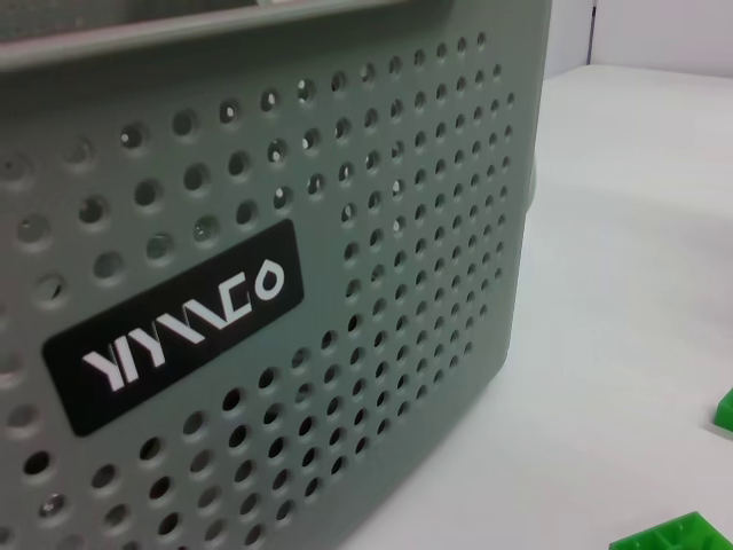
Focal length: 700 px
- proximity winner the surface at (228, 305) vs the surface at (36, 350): surface at (36, 350)
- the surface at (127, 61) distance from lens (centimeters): 11.0
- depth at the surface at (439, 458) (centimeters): 25.1
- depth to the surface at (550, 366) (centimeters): 29.9
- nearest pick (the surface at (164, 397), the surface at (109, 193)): surface at (109, 193)
